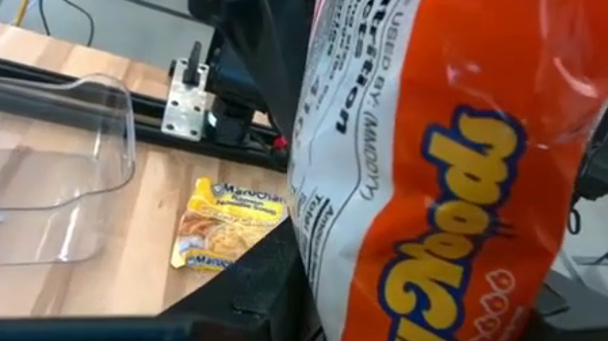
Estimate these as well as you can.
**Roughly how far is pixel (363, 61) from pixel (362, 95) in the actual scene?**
Approx. 0.6 centimetres

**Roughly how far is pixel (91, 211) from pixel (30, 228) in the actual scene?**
Approx. 5.4 centimetres

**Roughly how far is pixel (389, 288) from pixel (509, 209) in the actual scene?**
Approx. 2.0 centimetres

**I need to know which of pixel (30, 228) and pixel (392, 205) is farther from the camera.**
Pixel (30, 228)

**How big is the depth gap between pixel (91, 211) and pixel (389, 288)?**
Approx. 40.5 centimetres

